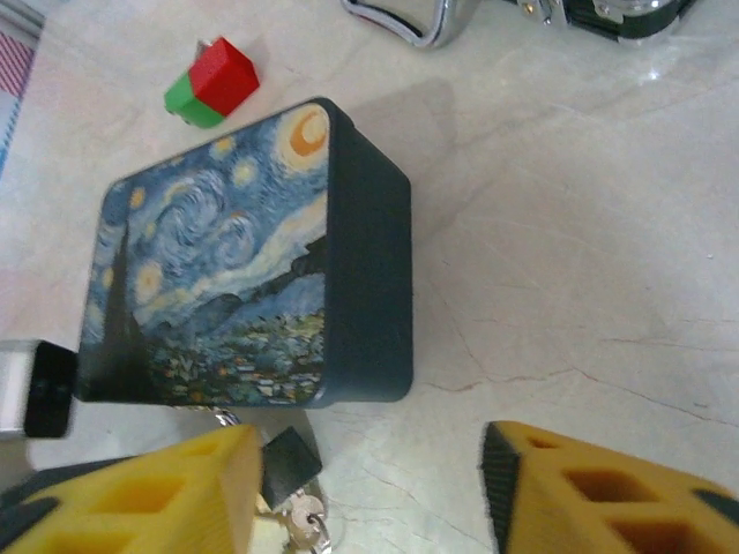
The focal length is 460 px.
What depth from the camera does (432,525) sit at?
0.656ft

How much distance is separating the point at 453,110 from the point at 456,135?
0.052ft

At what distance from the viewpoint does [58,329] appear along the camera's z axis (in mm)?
419

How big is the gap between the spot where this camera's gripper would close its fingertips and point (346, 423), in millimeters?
147

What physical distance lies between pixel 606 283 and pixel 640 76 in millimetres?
94

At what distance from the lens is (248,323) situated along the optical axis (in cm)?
18.3

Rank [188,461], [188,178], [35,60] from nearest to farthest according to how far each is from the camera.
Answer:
[188,461]
[188,178]
[35,60]

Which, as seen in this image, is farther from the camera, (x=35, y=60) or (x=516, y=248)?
(x=35, y=60)

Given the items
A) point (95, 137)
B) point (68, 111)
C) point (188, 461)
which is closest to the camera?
point (188, 461)

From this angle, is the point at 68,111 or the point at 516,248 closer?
the point at 516,248

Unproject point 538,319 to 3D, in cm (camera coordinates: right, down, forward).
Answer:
(7.6, 1.8, 19.7)

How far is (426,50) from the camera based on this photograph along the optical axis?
264 mm

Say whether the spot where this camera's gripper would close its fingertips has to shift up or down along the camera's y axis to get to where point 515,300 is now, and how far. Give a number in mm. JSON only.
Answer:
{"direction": "up", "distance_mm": 25}

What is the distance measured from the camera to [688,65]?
0.618 ft

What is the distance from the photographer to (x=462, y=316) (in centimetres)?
21.5

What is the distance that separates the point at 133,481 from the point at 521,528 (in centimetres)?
6.4

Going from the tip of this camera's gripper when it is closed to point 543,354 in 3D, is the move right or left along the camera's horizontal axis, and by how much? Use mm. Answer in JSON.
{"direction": "right", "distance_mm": 75}

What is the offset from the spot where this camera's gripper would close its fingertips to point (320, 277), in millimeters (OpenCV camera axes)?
(-18, -35, 77)

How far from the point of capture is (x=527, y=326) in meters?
0.20

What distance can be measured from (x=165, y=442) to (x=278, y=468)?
4.70 inches

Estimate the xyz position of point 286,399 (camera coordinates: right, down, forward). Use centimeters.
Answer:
(-2.8, 4.4, 16.5)

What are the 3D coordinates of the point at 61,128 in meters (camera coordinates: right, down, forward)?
(-0.356, -0.177, 0.529)

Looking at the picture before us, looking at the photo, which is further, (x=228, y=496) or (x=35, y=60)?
(x=35, y=60)

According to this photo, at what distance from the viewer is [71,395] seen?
0.679ft

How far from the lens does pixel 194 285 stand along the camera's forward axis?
20.7cm

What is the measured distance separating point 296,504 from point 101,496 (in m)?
0.19
